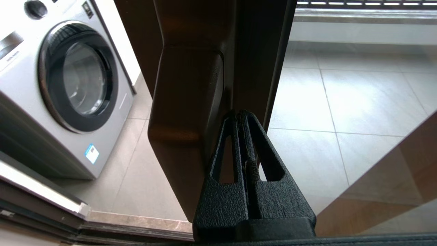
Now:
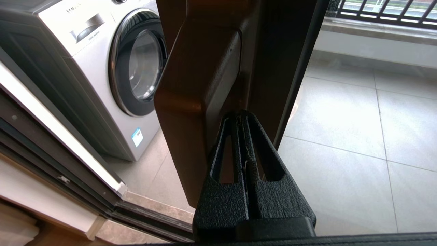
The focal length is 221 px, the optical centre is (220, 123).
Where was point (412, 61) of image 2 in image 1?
[345, 40]
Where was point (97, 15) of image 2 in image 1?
[13, 34]
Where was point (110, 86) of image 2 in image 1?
[46, 107]
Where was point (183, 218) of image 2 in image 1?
[153, 226]
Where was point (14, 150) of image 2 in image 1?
out of view
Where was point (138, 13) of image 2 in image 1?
[67, 26]
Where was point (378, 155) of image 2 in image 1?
[327, 129]
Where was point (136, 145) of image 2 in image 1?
[92, 162]
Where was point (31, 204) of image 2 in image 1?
out of view
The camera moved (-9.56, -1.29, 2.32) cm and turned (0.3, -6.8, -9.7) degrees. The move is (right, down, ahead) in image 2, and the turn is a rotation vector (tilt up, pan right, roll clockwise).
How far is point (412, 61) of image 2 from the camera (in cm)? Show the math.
Match in image 1: (345, 40)
Lens distortion: small
Without the rotation = (345, 40) rotated by (-0.3, 6.8, 9.7) degrees = (396, 61)
Disparity in x = 396 - 412 = -16 px
Pixels from centre = 396 - 220 = 176 px
Depth = (focal length · move right - pixels from centre · move ahead) / disparity = (221 · (-9.56) - 176 · 2.32) / (-16) = (-2112.76 - 408.32) / (-16) = -2521.08 / (-16) = 157.6 cm
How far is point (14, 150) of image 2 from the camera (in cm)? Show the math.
Match in image 1: out of view, so can't triangulate
Depth ≈ 55.3 cm
